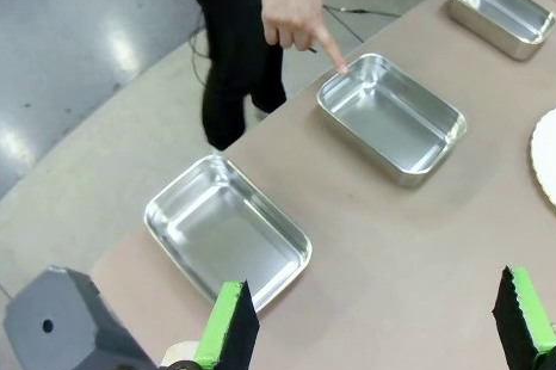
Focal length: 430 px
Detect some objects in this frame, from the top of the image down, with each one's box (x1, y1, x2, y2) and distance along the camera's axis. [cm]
1. rectangular metal tray: [317, 54, 467, 186], 60.8 cm
2. rectangular metal tray: [144, 155, 311, 310], 52.6 cm

